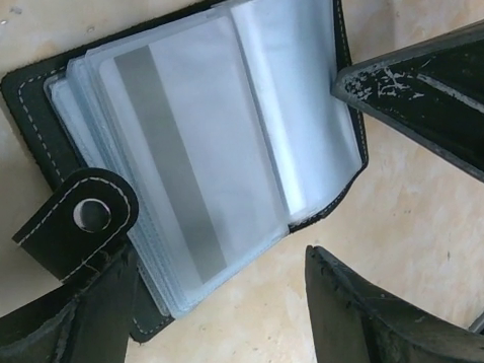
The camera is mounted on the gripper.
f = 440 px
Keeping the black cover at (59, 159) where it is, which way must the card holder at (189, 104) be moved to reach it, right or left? left
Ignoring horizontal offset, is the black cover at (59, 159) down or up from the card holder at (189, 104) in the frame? down
